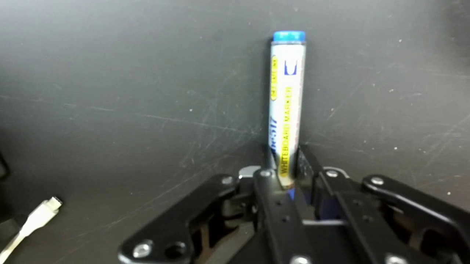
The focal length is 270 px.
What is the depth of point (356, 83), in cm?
16.7
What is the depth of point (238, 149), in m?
0.179
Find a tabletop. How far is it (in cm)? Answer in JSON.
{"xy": [147, 73], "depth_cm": 16.3}
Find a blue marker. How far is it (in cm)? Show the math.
Pixel: (287, 102)
Endpoints: (269, 108), (300, 110)
Size in pixels = sqrt((300 - 269)^2 + (110 - 108)^2) = 31 px
Real size: about 1.8 cm
Depth = focal length * real size / size in pixels = 270 * 1.8 / 31 = 15.7 cm
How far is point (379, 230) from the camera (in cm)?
8.3
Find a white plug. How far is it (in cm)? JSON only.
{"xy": [39, 216], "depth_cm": 18.1}
